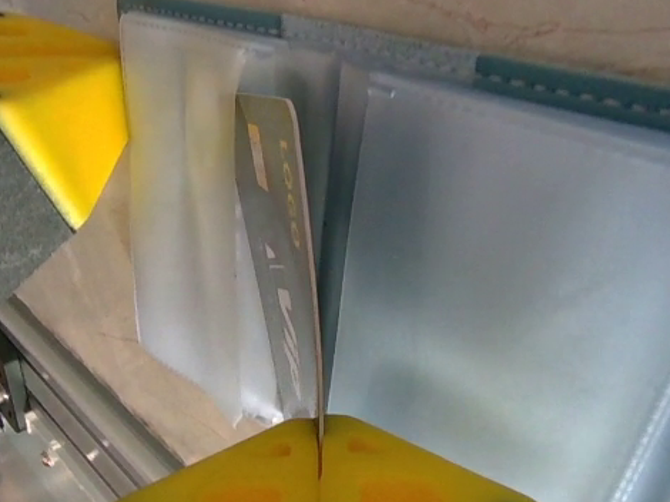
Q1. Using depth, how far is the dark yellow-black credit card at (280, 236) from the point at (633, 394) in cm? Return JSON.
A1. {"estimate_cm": 6.5}

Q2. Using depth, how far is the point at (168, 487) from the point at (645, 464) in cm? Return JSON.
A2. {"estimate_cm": 6.8}

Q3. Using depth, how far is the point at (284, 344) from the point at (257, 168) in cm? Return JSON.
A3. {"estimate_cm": 4.0}

